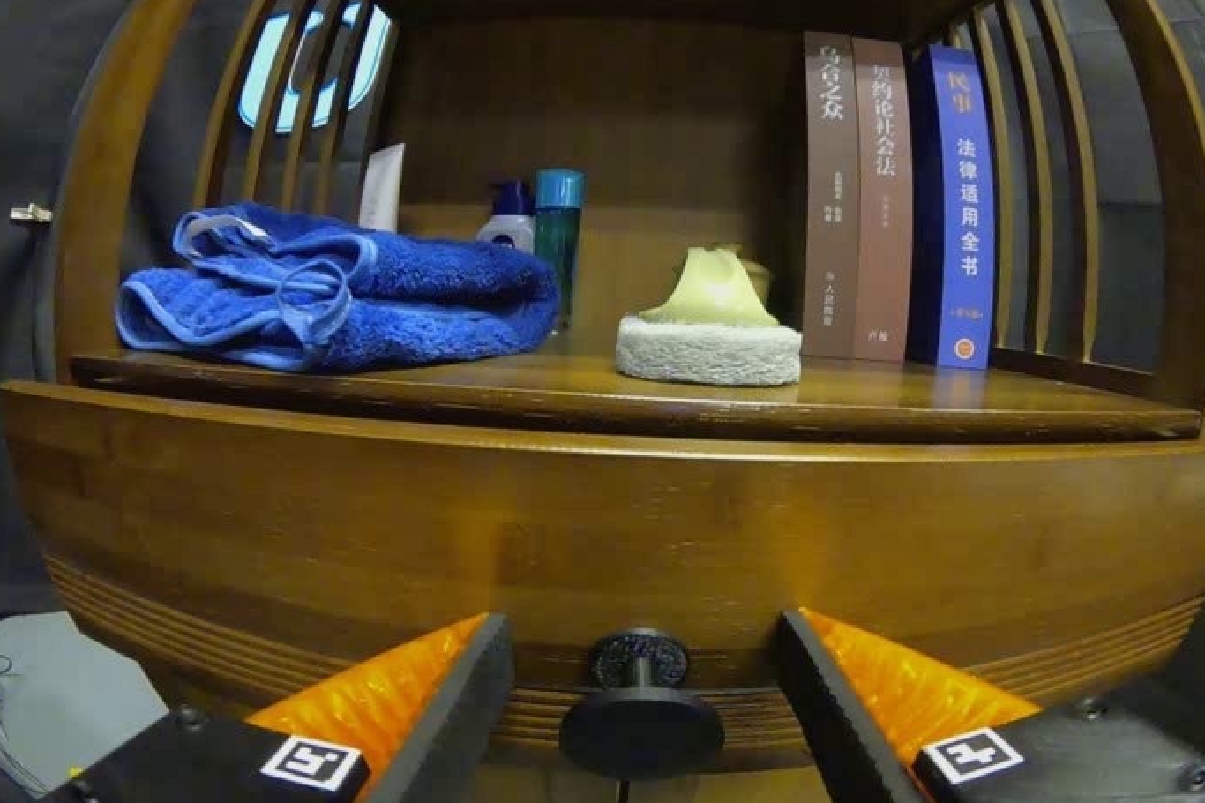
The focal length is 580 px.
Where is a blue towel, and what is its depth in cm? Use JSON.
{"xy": [304, 292], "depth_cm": 18.3}
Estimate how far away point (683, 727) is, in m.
0.105
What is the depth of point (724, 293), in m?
0.209
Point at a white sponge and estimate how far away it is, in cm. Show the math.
Location: (666, 348)
Edges: (616, 345), (799, 358)
Size in the image = √((799 − 616)² + (358 − 345)²) = 183 px
Real size ≈ 6.7 cm
Depth = focal length × real size / size in the image = 580 × 6.7 / 183 = 21.2 cm
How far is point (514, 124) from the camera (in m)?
0.465
